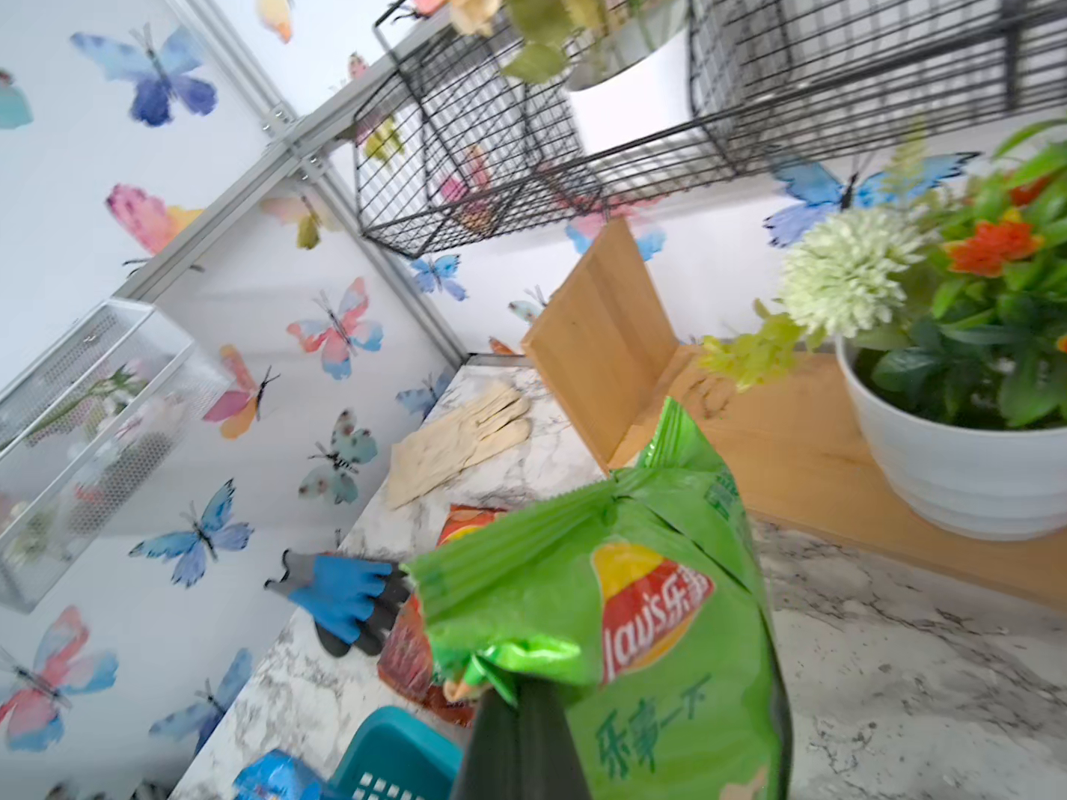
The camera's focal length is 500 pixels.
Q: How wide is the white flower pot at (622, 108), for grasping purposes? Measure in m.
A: 0.070 m.
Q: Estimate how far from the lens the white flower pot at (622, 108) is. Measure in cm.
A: 27.7 cm.
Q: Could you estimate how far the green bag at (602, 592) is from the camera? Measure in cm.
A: 9.2 cm.
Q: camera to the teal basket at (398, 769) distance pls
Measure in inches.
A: 15.6 in.
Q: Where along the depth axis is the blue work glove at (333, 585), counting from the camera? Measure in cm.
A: 65.1 cm.
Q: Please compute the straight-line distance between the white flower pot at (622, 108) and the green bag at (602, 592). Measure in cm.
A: 27.2 cm.
